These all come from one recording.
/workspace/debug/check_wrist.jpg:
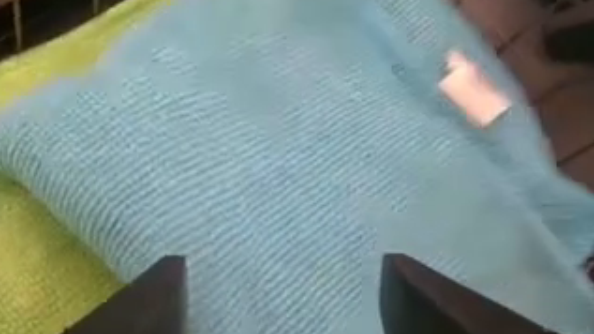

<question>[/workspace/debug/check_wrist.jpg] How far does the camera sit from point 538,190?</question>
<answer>Point 538,190 lies at roughly 20.4 centimetres from the camera.</answer>
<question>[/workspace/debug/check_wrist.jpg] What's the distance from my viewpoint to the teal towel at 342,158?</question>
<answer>Looking through the camera, the teal towel at 342,158 is about 17.5 centimetres away.</answer>
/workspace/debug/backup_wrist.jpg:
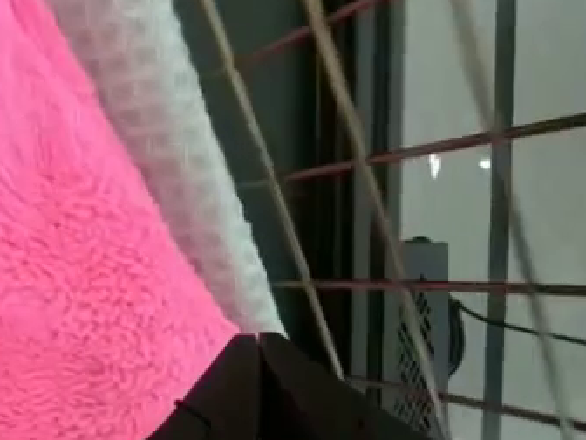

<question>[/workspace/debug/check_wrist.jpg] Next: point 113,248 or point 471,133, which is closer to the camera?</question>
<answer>For point 113,248 versus point 471,133, closer to the camera is point 113,248.</answer>
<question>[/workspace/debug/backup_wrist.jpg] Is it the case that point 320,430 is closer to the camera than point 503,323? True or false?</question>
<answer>true</answer>
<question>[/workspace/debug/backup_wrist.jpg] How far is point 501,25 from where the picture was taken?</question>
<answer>The z-distance from the camera to point 501,25 is 151.2 centimetres.</answer>
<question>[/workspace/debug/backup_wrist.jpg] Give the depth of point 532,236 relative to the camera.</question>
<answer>Seen from the camera, point 532,236 lies at a depth of 157.2 centimetres.</answer>
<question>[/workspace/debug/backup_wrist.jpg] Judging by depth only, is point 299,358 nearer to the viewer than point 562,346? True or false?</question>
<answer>true</answer>
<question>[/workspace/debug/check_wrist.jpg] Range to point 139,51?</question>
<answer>The distance from the camera to point 139,51 is 15.9 centimetres.</answer>
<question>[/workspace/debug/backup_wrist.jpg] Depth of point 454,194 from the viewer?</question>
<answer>Point 454,194 appears at a camera distance of 141.2 centimetres.</answer>
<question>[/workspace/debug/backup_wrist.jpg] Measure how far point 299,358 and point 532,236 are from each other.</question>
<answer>Measured in 3D, the distance from point 299,358 to point 532,236 is 159.9 centimetres.</answer>
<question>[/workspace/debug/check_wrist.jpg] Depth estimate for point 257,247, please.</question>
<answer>The camera is separated from point 257,247 by 14.8 centimetres.</answer>
